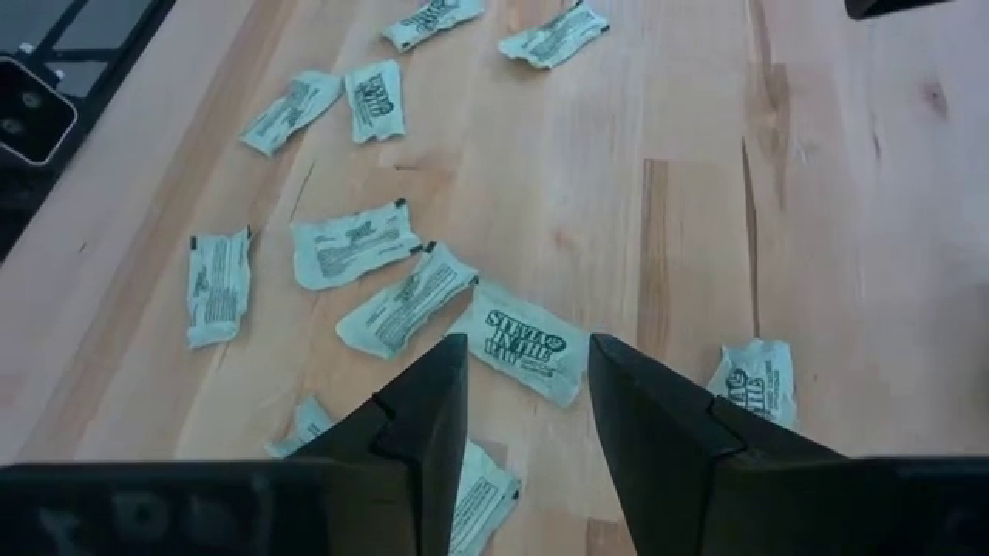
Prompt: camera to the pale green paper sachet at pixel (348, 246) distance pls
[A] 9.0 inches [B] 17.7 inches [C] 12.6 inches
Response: [A]

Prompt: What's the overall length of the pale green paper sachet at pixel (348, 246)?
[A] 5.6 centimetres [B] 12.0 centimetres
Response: [A]

